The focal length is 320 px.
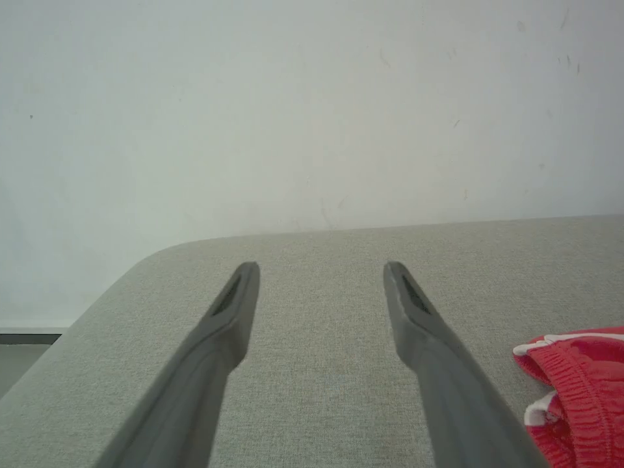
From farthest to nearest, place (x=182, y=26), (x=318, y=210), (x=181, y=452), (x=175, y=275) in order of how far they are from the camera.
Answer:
(x=318, y=210)
(x=182, y=26)
(x=175, y=275)
(x=181, y=452)

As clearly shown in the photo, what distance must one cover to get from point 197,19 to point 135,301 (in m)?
0.42

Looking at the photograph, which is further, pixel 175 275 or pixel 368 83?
pixel 368 83

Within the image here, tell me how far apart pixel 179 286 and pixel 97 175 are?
0.41 meters

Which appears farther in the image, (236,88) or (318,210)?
(318,210)

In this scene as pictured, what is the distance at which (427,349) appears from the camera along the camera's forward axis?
0.224 feet

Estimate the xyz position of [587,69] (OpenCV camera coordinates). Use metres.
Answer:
(0.422, -0.253, 0.443)

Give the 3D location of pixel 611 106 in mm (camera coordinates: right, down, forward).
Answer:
(482, -206, 463)

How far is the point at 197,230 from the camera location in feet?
2.25

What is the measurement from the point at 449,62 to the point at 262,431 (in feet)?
1.72

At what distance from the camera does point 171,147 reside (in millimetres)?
597

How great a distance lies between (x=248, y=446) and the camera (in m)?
0.21

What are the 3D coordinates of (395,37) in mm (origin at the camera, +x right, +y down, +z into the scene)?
(123, -293, 458)

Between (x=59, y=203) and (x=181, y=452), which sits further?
(x=59, y=203)

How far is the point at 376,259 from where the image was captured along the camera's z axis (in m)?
0.37

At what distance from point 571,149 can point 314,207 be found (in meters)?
0.46

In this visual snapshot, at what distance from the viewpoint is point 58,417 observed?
263 millimetres

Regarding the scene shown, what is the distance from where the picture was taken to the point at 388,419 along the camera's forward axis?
0.669 ft

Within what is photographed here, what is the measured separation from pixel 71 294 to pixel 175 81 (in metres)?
0.63

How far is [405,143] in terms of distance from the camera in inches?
21.07

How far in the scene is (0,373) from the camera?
88.0 centimetres

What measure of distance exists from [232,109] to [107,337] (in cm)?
38.8

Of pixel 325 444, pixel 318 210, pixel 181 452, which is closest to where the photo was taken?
pixel 181 452
